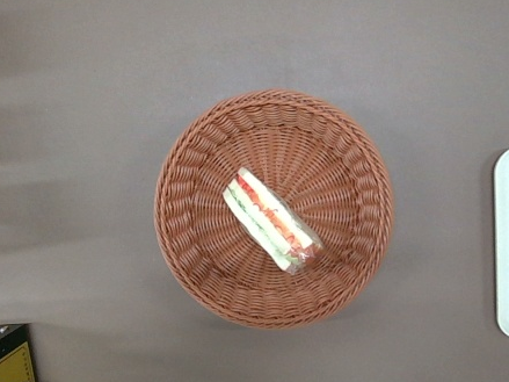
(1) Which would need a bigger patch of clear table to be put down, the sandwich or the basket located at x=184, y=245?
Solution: the basket
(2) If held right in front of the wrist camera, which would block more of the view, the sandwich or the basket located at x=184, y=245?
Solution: the basket
